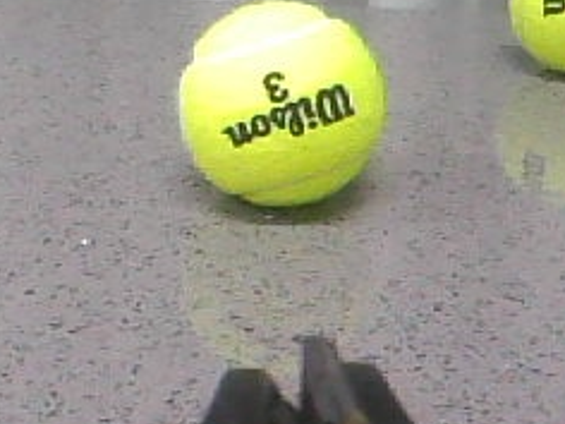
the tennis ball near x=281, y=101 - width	62 mm
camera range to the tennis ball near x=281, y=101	339 mm
